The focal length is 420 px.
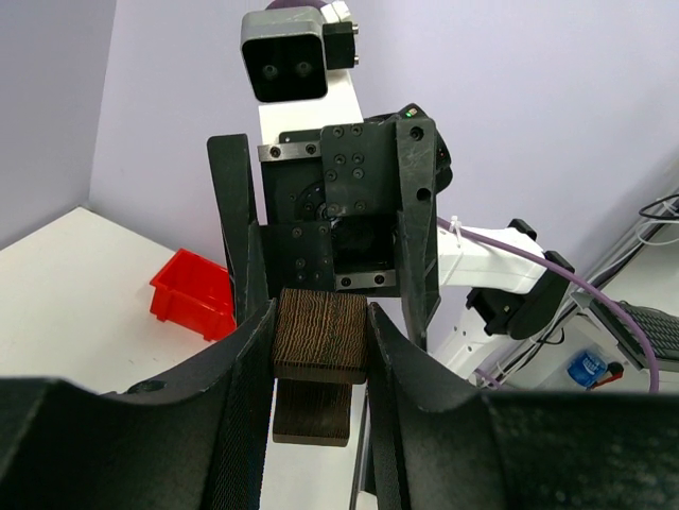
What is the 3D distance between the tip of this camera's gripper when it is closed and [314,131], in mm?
129

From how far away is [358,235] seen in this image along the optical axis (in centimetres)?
25.1

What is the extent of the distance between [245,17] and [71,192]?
2.621ft

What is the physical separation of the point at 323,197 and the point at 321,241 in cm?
2.7

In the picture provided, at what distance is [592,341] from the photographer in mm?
1034

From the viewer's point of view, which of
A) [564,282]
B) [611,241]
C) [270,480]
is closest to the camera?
[270,480]

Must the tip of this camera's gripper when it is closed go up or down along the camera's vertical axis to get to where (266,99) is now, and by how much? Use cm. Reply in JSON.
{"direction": "up", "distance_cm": 10.9}

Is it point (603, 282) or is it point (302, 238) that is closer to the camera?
point (302, 238)

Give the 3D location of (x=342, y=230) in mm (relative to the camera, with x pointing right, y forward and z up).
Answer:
(2, 250, 17)

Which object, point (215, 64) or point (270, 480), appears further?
point (215, 64)

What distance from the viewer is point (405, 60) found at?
69.0 cm

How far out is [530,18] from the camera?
640 mm

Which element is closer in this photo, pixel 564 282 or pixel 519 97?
pixel 564 282

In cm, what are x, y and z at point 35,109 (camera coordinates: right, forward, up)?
(-47.9, 65.0, 23.4)

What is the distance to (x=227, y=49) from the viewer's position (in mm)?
722

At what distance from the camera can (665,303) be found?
80.2 cm

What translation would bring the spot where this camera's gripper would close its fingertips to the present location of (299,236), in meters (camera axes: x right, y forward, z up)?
(-0.016, 0.087, 0.030)

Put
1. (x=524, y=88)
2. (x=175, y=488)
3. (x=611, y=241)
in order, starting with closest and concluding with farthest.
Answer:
(x=175, y=488), (x=524, y=88), (x=611, y=241)

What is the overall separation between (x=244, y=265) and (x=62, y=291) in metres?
0.661

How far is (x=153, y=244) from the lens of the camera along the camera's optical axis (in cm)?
89.1

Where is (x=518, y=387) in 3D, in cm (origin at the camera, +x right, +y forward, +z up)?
(49.5, 113.3, -35.5)

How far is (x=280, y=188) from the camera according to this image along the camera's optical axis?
0.803 feet

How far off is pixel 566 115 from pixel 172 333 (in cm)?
78.1

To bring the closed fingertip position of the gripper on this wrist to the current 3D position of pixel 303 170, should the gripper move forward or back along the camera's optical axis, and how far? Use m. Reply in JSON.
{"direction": "forward", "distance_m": 0.093}

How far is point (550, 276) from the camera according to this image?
457 mm

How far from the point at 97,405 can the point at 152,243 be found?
3.086ft

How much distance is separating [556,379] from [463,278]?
85.5 cm
